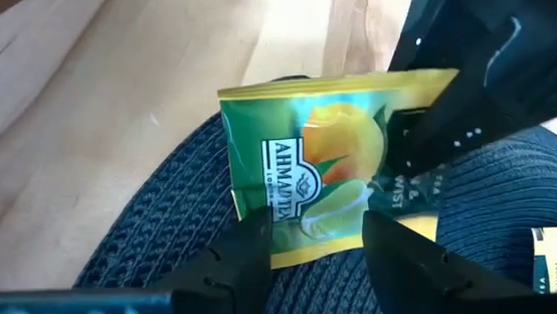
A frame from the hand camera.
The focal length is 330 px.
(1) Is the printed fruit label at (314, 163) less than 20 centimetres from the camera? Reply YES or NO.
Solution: YES
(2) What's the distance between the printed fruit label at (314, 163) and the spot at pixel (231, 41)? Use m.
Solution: 0.067 metres
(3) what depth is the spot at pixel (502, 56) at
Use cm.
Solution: 7.5 centimetres
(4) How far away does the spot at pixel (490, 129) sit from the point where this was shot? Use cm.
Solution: 8.5 centimetres
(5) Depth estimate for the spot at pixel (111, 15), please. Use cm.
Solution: 11.6 centimetres
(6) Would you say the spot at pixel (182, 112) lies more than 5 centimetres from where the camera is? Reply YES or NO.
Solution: YES
